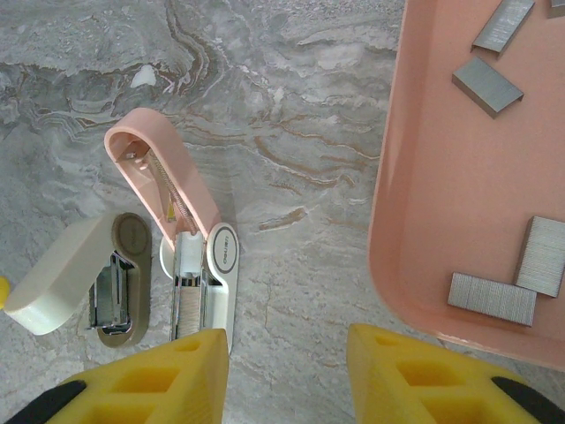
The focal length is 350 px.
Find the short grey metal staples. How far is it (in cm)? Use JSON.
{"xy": [492, 299], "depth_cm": 12.0}
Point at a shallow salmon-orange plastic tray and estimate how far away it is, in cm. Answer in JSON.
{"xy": [433, 177], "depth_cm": 14.4}
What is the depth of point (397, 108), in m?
0.119
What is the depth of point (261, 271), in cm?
16.1
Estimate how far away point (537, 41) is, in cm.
14.5
